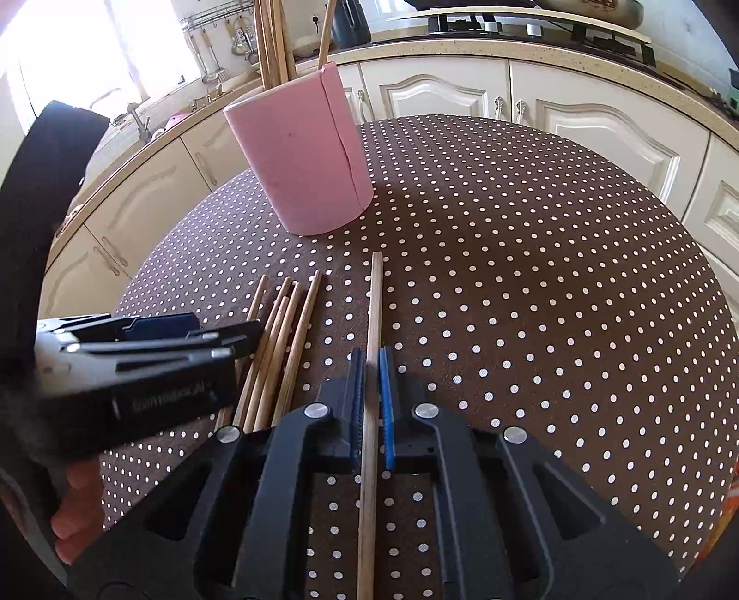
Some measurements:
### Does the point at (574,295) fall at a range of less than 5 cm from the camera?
No.

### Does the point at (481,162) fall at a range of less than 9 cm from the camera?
No.

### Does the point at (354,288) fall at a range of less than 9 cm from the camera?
No.

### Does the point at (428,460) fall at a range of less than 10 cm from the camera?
Yes.

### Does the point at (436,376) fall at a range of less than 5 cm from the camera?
No.

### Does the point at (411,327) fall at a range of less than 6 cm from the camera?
No.

